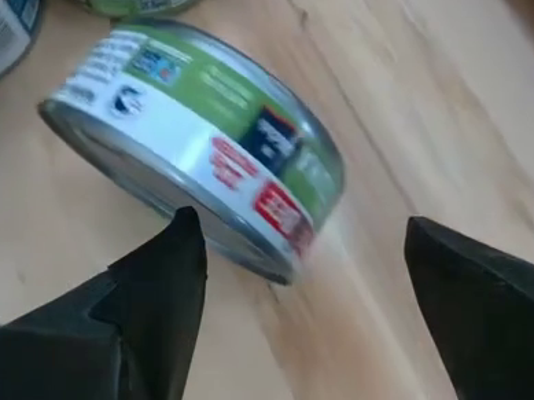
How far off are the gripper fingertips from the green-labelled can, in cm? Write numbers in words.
four centimetres

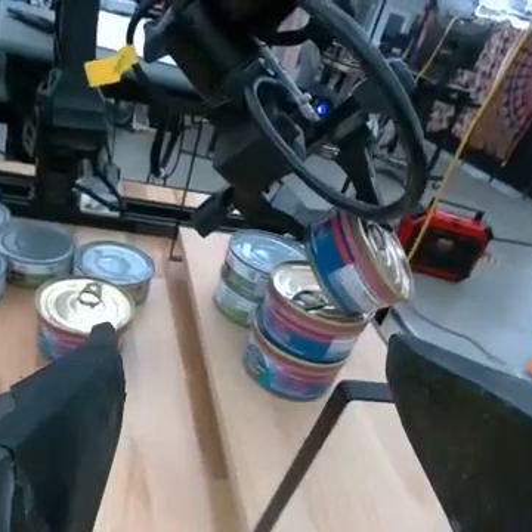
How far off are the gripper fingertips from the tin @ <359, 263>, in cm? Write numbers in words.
twenty-one centimetres

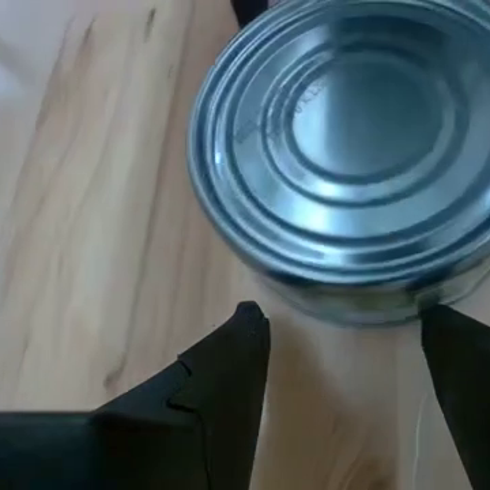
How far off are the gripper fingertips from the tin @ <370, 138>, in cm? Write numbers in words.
five centimetres

